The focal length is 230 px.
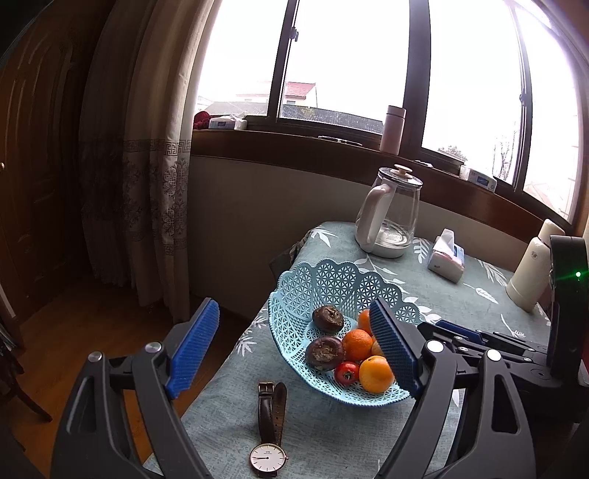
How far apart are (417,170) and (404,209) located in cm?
24.1

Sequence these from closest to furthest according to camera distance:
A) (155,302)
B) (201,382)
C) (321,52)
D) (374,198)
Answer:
(374,198) < (321,52) < (201,382) < (155,302)

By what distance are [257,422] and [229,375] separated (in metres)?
0.06

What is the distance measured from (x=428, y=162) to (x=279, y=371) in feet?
2.70

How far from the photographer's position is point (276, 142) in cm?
71.3

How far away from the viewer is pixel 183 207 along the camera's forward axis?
0.82 m

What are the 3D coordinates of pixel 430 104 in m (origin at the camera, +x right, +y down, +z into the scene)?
(0.526, -0.523, 0.623)

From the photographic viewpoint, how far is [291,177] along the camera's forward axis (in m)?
0.75

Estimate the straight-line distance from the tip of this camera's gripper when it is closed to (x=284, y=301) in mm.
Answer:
141

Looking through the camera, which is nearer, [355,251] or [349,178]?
[355,251]

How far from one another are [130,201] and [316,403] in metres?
0.98

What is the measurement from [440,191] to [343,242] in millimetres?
402

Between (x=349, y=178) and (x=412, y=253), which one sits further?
(x=349, y=178)

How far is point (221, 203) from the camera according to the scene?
868mm

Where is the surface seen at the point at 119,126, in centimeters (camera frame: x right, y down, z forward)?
(-82.8, -55.1, 74.7)

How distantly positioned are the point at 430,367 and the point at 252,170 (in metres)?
0.80

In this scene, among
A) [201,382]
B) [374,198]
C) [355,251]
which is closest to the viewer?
[374,198]

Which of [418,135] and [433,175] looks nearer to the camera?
[433,175]

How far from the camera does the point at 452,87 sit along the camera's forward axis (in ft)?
1.82

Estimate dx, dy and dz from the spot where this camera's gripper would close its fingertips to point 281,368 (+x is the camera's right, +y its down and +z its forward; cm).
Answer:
(-1.2, 10.6, 9.3)

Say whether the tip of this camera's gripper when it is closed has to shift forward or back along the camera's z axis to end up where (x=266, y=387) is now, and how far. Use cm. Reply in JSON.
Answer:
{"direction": "forward", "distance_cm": 6.9}

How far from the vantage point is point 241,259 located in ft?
3.10

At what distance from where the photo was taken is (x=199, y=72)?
62.5cm

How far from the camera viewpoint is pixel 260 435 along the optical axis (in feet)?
0.48

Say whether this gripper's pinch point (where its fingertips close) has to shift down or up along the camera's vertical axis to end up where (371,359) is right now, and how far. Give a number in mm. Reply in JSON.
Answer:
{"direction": "down", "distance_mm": 85}

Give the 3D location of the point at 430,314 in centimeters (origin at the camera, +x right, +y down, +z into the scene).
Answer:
(24.7, 13.0, 33.6)

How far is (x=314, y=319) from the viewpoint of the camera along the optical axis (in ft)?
0.91
